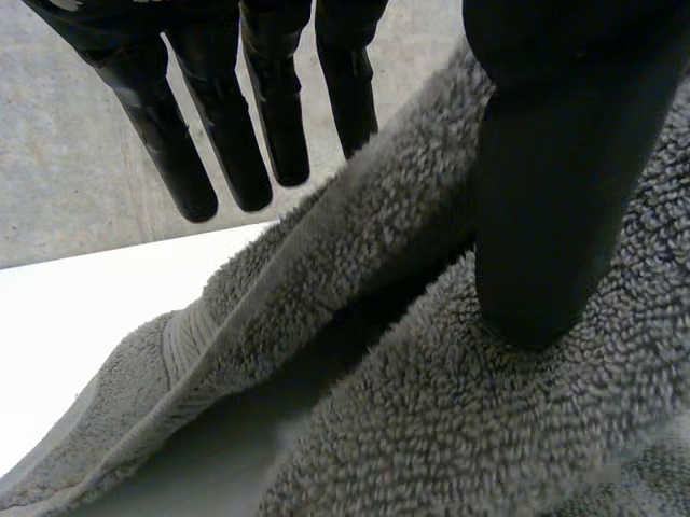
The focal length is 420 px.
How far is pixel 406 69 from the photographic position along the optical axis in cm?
83.1

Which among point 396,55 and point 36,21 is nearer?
point 36,21

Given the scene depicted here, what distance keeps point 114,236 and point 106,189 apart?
0.068m

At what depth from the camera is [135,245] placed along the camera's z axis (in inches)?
24.46

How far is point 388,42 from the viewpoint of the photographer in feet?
2.610

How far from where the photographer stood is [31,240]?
55.3 cm

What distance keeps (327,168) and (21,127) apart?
1.474ft

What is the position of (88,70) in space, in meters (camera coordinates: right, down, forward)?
(-0.338, -0.253, 0.552)

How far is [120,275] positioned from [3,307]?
11.3cm

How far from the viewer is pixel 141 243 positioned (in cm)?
62.6

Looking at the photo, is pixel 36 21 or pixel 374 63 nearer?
pixel 36 21

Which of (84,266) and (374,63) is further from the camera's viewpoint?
(374,63)

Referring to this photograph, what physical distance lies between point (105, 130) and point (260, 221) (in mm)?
260

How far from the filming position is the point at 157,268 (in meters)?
0.517

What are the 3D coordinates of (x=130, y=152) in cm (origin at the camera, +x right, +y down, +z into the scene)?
(-30.5, -15.6, 59.7)

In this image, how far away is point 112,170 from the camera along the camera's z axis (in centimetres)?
58.9

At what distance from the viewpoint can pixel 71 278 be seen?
0.493 metres

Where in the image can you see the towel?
(356,260)
